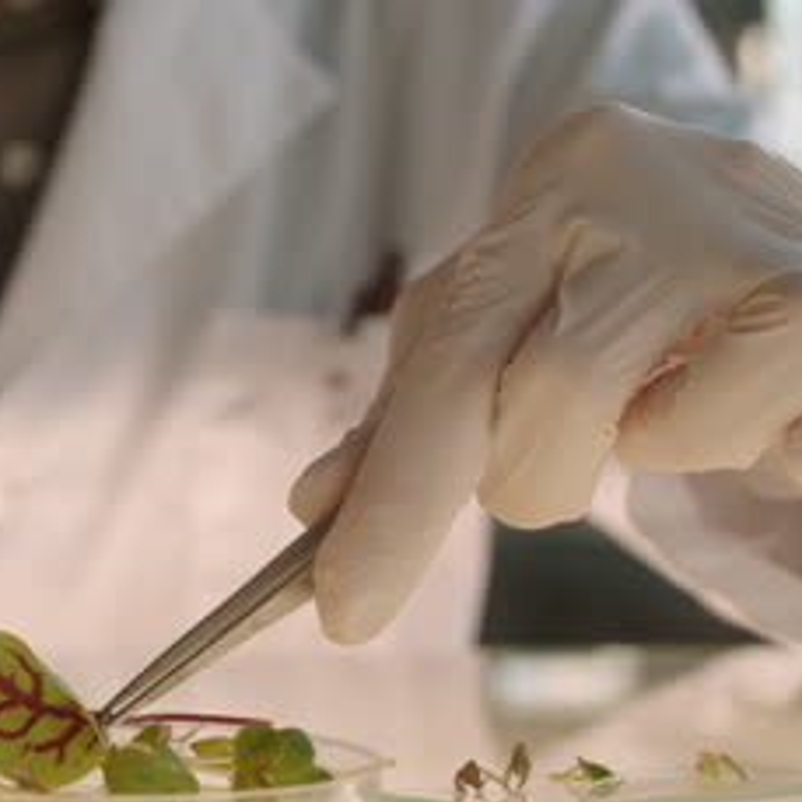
Q1. How far away does the green leaf at (12, 709) sit from the point where this was shot?
A1. Measured from the camera, the green leaf at (12, 709) is 365 mm away.

Q2. What's the depth to the metal tweezers at (225, 625)?
A2. The camera sees the metal tweezers at (225, 625) at a depth of 397 mm.

Q3. How much distance separates the camera from the surface at (681, 372)?
A3. From the lens, the surface at (681, 372) is about 441 mm away.

Q4. How long would a straight line from the surface at (614, 176) to the metal tweezers at (225, 625) be?
A4. A straight line from the surface at (614, 176) to the metal tweezers at (225, 625) would be 114 mm long.

Q5. please estimate depth for the surface at (754, 281)
A5. The surface at (754, 281) is at a depth of 437 mm.

Q6. Estimate how far from the lens the surface at (614, 176) is.
A6. Along the camera's viewing axis, the surface at (614, 176) is 451 mm out.

Q7. What distance is the surface at (572, 362) from the camera at?
A7. The distance from the camera to the surface at (572, 362) comes out to 420 mm.

Q8. Give an estimate of the distance between the green leaf at (12, 709) and the surface at (754, 281).
A8. The segment joining the green leaf at (12, 709) and the surface at (754, 281) has a length of 154 mm.

